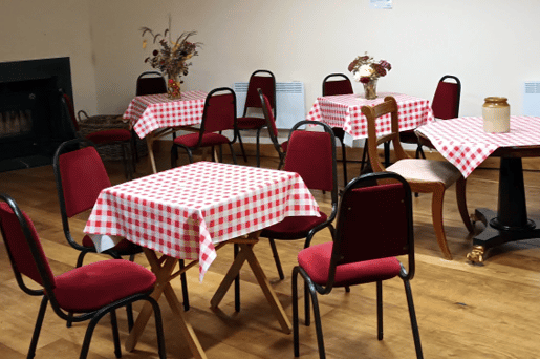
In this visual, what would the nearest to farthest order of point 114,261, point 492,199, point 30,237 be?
point 30,237, point 114,261, point 492,199

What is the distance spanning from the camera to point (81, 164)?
11.8ft

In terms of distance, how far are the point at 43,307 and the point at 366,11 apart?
181 inches

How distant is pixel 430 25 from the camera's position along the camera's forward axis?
642 cm

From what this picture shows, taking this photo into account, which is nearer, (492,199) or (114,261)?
(114,261)

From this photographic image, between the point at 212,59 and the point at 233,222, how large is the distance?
16.4 ft

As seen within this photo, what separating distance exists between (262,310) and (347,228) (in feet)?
4.04

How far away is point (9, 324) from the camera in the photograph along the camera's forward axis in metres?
3.77

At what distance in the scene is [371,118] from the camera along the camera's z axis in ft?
14.2

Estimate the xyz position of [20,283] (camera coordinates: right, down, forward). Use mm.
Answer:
(-914, 382, 2803)

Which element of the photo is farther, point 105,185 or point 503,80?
point 503,80

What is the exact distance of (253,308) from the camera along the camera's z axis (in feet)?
12.4

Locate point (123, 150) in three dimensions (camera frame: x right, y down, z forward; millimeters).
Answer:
(-1247, -247, 6426)

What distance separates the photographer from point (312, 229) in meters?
3.42

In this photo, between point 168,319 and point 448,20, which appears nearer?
point 168,319

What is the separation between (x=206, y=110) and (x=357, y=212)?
11.2ft

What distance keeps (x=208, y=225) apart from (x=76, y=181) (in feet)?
3.06

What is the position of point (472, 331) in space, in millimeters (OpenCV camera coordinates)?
(908, 680, 3341)

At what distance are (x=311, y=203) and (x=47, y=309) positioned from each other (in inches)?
60.8

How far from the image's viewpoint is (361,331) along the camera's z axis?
135 inches

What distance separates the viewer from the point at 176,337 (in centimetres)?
349

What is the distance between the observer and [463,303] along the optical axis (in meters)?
3.64

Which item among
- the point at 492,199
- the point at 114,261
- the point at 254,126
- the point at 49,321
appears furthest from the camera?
the point at 254,126
